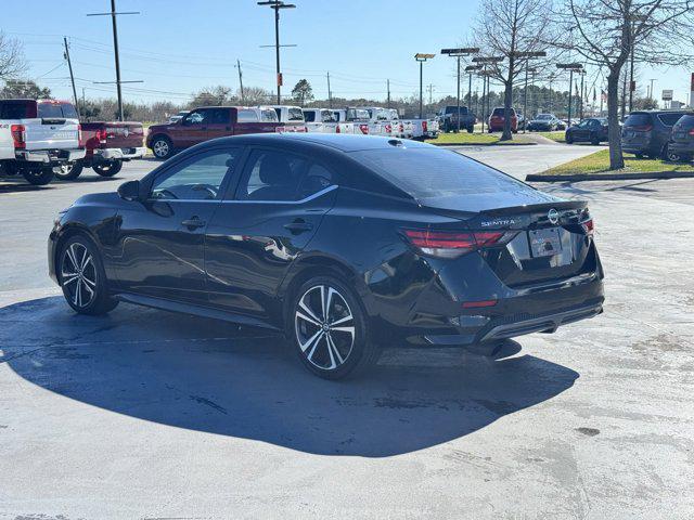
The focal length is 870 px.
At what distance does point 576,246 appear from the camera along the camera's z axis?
5781 millimetres

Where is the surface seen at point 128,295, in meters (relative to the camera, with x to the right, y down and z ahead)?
(-1.80, 0.29, 7.16)

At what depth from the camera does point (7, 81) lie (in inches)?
1809

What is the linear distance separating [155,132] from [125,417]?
94.8 feet

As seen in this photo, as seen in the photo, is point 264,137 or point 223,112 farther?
point 223,112

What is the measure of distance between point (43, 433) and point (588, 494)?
2.95 meters

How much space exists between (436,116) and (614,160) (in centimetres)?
5030

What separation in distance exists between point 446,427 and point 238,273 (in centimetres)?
206

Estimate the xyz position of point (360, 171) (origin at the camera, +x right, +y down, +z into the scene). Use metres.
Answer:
(0.09, -0.59, 5.79)

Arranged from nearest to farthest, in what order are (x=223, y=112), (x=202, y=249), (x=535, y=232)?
1. (x=535, y=232)
2. (x=202, y=249)
3. (x=223, y=112)

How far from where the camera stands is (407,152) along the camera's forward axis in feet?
21.0

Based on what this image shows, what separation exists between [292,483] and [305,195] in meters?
2.38

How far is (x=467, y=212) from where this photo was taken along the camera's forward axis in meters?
5.24

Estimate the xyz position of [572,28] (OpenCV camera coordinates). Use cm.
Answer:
(582, -599, 2244)

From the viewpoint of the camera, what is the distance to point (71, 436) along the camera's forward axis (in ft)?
15.8

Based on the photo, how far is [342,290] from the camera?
557 cm

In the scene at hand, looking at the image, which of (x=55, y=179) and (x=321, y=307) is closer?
(x=321, y=307)

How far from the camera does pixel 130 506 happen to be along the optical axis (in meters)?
3.94

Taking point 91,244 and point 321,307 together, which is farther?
point 91,244

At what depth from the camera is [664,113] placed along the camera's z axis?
27906 mm

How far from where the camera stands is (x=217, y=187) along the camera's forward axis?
6574 millimetres

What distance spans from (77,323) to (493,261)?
3.91 metres

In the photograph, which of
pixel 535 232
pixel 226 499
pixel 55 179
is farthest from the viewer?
pixel 55 179
